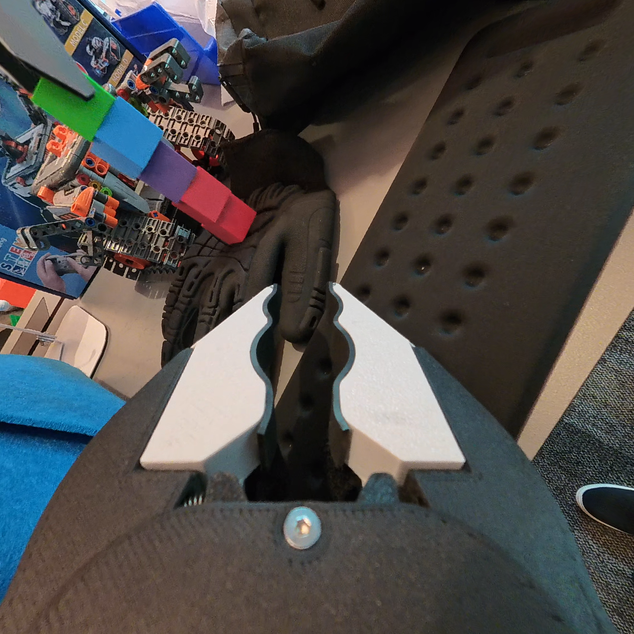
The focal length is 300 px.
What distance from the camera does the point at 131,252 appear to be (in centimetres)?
25.1

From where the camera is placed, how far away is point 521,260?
120mm

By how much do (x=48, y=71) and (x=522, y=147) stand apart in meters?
0.207

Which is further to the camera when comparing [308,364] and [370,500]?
[308,364]

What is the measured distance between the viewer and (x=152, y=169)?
173mm

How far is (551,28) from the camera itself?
148 mm

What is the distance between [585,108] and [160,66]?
0.250 metres

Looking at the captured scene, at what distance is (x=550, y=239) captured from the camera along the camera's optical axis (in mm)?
117

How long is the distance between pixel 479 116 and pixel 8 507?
0.809 feet

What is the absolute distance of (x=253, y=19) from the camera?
25.2cm

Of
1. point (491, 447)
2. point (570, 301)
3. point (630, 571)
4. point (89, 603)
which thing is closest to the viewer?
point (89, 603)

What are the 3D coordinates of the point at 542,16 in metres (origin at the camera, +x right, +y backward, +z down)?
(0.109, -0.154, -0.147)

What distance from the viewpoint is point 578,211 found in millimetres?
116

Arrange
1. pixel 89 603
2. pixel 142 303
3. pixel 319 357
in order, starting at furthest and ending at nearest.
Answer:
pixel 142 303
pixel 319 357
pixel 89 603

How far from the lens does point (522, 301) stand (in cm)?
11.5

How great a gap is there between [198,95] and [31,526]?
10.96 inches

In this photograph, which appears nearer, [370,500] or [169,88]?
[370,500]

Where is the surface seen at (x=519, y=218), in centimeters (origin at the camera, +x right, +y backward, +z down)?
(8.1, -12.5, -4.0)

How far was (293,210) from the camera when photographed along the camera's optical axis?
20.0 cm

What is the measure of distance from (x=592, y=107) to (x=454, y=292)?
8.9cm

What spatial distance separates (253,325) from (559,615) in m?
0.091

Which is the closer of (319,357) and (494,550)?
(494,550)

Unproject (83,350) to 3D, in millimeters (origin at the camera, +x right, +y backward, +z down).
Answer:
(-289, -359, 42)
